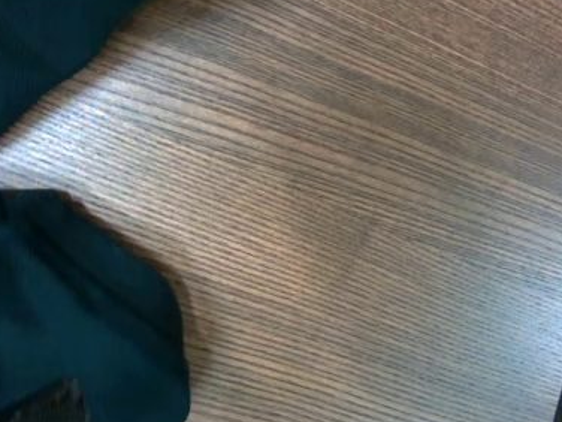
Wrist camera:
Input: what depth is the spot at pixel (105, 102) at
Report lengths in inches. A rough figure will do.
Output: About 6 inches from the camera.
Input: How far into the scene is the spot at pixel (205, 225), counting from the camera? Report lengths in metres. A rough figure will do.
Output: Around 0.17 metres.
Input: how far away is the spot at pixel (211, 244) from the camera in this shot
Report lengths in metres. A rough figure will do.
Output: Somewhere near 0.17 metres.
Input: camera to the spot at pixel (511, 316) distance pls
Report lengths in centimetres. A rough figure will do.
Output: Maybe 19 centimetres.
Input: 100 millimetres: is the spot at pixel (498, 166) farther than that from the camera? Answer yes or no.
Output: Yes.
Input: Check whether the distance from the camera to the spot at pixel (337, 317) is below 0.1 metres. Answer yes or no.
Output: No.
